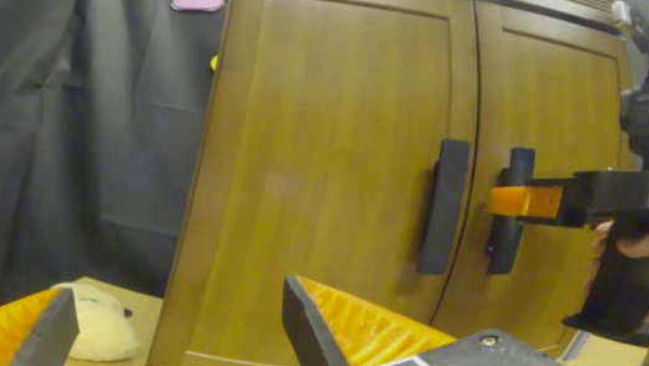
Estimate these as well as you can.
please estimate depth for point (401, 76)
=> 40.2 centimeters
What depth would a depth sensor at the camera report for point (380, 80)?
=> 39.8 centimeters
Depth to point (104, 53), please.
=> 106.1 centimeters
